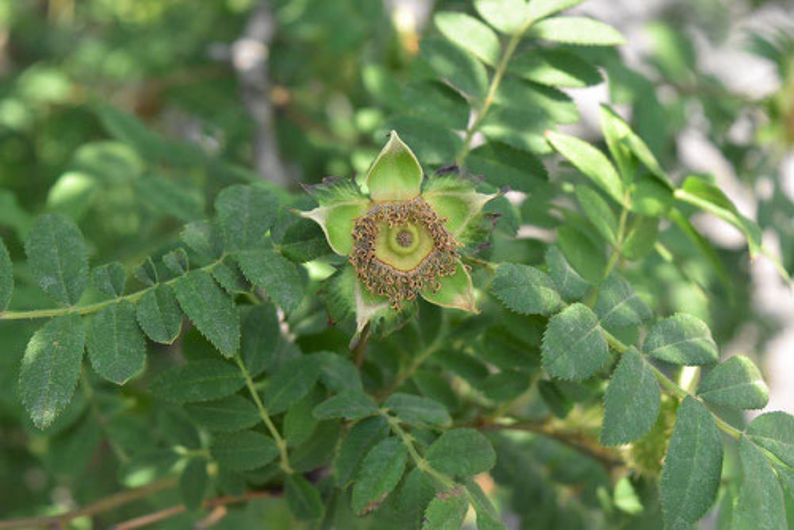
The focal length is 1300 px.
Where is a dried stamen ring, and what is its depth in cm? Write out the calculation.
Position in the image: (402, 249)
Edge pixels: (350, 254), (456, 249)
Span in pixels = √((456 − 350)² + (254 − 249)²) = 106 px
Physical span ≈ 1.4 cm
Depth = focal length × physical span ÷ span in pixels = 1300 × 1.4 ÷ 106 = 17.2 cm
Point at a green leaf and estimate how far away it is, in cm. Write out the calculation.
Position in the image: (51, 368)
Edge pixels: (35, 424), (67, 314)
Span in pixels = √((67 − 35)² + (424 − 314)²) = 115 px
Physical span ≈ 1.5 cm
Depth = focal length × physical span ÷ span in pixels = 1300 × 1.5 ÷ 115 = 17.0 cm
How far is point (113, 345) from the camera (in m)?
0.17
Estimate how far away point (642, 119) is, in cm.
24.8
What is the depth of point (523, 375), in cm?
19.6
